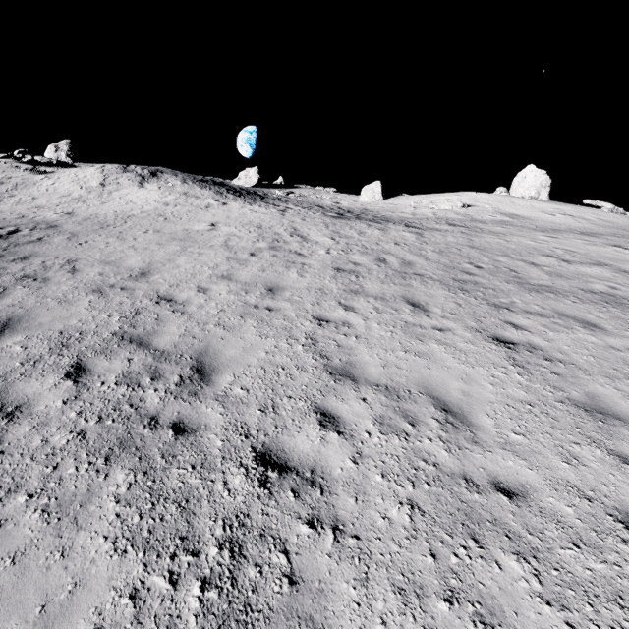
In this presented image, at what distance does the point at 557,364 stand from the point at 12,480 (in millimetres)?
8617

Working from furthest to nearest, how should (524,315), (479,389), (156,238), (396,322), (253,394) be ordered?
(156,238) > (524,315) > (396,322) > (479,389) > (253,394)

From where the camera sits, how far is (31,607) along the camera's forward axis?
2.45 meters

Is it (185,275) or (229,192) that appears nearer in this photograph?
(185,275)

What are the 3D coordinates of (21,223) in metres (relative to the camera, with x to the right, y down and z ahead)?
(-13.66, -4.23, 14.64)

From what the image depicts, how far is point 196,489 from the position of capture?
136 inches

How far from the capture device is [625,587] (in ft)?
9.34

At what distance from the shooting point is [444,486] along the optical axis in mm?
3676

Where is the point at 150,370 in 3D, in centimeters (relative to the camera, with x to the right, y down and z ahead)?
(-278, 94, 535)

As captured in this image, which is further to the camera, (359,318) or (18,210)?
(18,210)

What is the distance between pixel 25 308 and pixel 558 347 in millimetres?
11798

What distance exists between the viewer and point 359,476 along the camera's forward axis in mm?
3746

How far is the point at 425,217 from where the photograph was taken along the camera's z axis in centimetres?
2527

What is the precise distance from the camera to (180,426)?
427 cm

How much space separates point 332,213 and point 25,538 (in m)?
24.6

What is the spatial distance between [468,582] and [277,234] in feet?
50.8

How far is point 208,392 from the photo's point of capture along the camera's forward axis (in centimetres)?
495

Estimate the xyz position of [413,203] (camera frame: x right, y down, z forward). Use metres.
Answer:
(9.85, -11.02, 31.36)

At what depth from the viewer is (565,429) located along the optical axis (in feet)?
15.2

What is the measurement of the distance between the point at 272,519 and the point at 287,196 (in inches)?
1442

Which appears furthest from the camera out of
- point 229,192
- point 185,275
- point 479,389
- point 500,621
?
point 229,192

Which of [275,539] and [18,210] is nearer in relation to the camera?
[275,539]

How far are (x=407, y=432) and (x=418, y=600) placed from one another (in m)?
1.95
